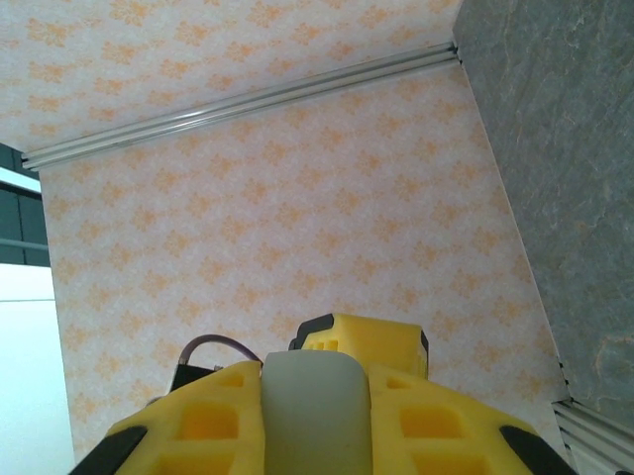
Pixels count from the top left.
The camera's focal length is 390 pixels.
pixel (187, 130) z distance from camera ... 33.6 inches
pixel (102, 164) camera distance ... 33.7 inches
camera range to pixel (17, 305) ... 78.0 inches
pixel (537, 394) depth ... 28.4 inches
